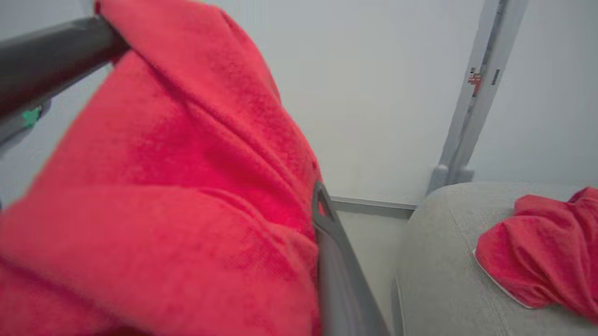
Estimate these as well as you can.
Tell me the distance from the camera to the point at [438, 197]. Use inches.
=> about 16.9 in
Which is nearer to us in this shot, the point at [405, 269] or the point at [329, 38]?
=> the point at [405, 269]
So how far away from us is the point at [500, 201] in this picture? Use inches.
=> about 13.8 in
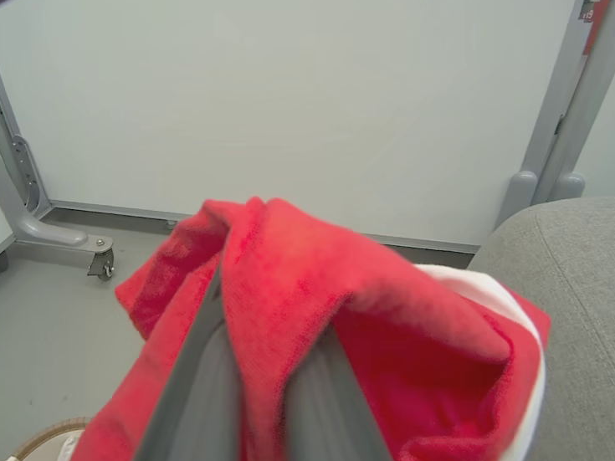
Tell me the distance from the camera to the point at [149, 209]. Use inches.
=> about 36.0 in
Which is nearer to us in this shot, the point at [260, 112] or the point at [566, 219]?
=> the point at [566, 219]
So how far away from us is the point at [456, 104] in this picture? Use inches.
=> about 27.8 in
